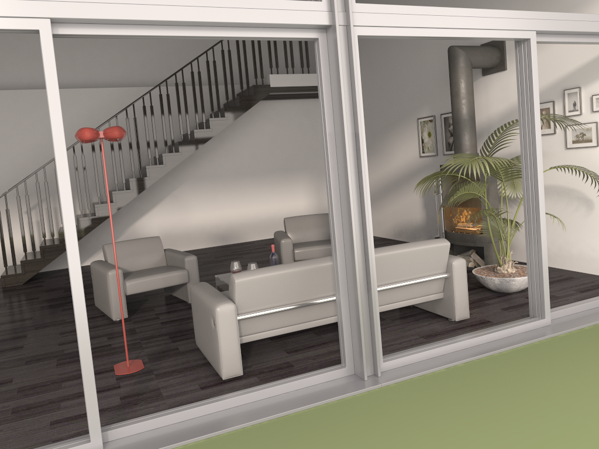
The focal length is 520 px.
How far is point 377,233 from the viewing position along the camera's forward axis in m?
9.21

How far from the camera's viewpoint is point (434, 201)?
763 cm

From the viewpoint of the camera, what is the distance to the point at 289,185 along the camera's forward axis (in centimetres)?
1034

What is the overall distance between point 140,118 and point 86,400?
7.18 metres

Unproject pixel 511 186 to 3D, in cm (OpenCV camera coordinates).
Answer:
(239, -20, 584)

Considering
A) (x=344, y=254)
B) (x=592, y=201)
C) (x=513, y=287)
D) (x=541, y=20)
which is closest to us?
(x=344, y=254)

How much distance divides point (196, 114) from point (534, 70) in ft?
19.3

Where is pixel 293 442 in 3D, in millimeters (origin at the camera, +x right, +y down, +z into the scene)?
(-28, 1214, 2638)

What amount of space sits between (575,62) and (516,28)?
205 cm

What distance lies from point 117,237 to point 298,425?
7050 millimetres

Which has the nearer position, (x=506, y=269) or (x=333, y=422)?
(x=333, y=422)

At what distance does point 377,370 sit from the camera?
329cm

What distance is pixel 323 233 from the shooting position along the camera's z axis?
22.5 ft

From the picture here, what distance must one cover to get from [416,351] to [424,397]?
518 millimetres

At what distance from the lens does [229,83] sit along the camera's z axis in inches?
425

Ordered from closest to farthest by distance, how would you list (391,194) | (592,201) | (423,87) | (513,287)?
(513,287), (592,201), (423,87), (391,194)

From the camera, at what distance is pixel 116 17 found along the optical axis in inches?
104

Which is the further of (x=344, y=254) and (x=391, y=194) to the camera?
(x=391, y=194)

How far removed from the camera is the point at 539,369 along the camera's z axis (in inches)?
127

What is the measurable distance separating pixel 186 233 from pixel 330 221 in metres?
6.65

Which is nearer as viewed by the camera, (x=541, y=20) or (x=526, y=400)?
(x=526, y=400)

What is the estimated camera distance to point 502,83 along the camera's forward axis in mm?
6190

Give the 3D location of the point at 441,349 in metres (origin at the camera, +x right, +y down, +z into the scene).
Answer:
(0.97, 1.00, 3.55)
